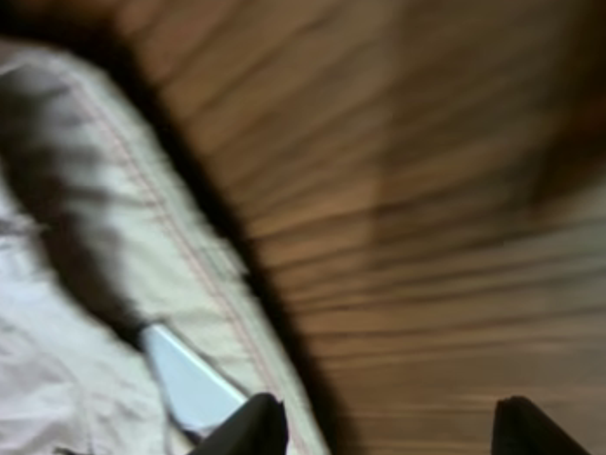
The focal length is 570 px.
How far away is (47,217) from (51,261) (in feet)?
0.045

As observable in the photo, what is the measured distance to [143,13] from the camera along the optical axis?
0.363ft

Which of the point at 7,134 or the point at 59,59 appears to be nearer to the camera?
the point at 59,59

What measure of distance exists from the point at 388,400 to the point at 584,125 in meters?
0.106

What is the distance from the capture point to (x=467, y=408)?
0.148 meters

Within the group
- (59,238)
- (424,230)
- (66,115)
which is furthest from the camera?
(59,238)

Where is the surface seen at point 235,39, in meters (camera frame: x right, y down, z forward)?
(-0.012, -0.034, 0.105)

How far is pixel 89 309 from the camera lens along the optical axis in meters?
0.173

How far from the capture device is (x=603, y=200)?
90 mm

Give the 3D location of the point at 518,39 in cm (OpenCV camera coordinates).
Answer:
(3.2, -2.8, 8.0)

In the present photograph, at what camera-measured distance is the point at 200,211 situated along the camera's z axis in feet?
0.470

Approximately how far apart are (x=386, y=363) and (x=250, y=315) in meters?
0.039

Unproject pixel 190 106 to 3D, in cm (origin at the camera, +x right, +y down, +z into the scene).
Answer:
(-2.3, -2.5, 12.1)

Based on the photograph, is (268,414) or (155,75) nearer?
(268,414)

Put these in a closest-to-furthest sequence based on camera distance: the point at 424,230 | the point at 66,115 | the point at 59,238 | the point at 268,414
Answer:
the point at 268,414
the point at 424,230
the point at 66,115
the point at 59,238

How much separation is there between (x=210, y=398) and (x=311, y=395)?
0.101 feet

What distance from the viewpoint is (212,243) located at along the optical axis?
0.139 meters

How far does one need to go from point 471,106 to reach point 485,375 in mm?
75

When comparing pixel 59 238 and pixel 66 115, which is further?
pixel 59 238

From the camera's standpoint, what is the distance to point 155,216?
0.141m

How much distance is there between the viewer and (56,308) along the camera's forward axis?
172mm

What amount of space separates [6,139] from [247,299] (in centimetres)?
6.8

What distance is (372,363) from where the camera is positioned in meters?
0.154
